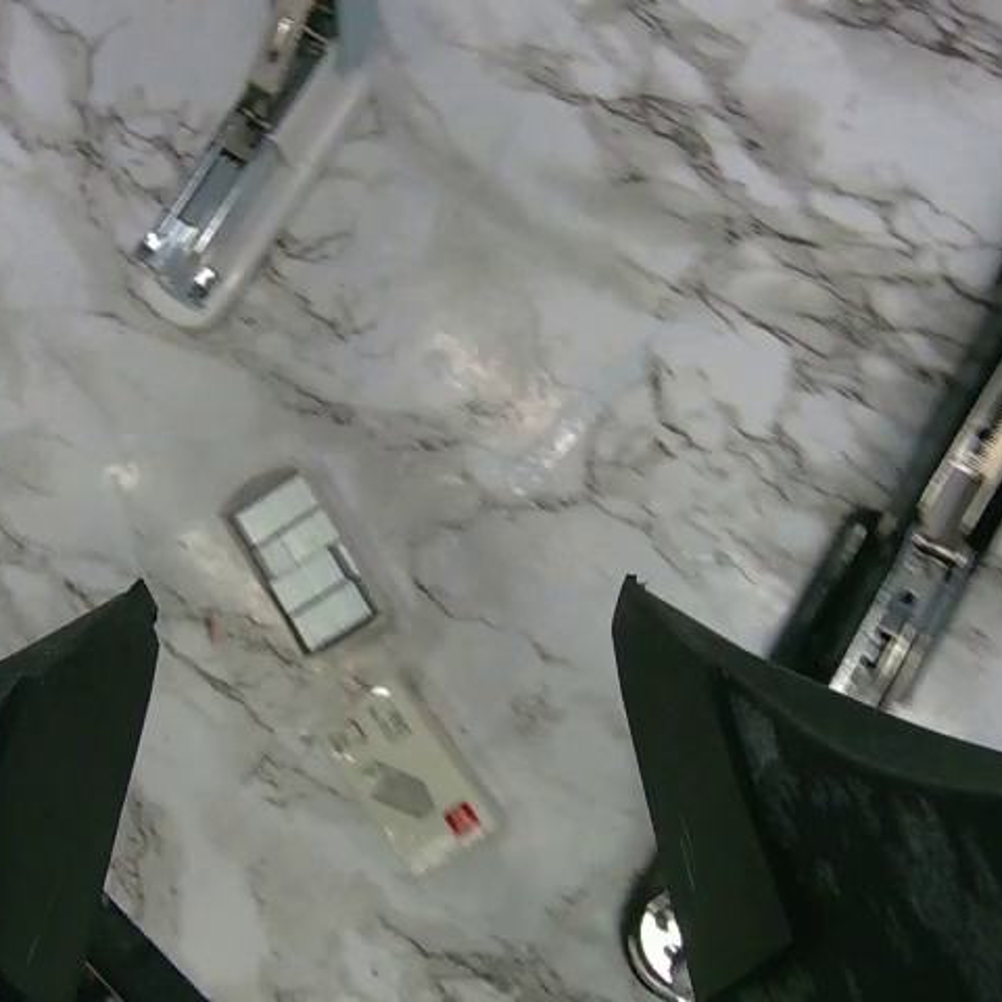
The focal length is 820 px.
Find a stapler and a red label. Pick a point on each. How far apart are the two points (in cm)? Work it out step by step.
Stapler: at (307, 88), depth ≈ 24.2 cm
Red label: at (460, 815), depth ≈ 23.7 cm
Gap across the image ≈ 21.8 cm
Depth gap = 24.2 − 23.7 = 0.5 cm
Distance = √(gap across the image² + depth gap²) = √(21.8² + 0.5²) = 21.8 cm
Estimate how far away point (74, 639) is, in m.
0.118
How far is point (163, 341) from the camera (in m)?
0.276
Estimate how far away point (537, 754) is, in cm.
25.0
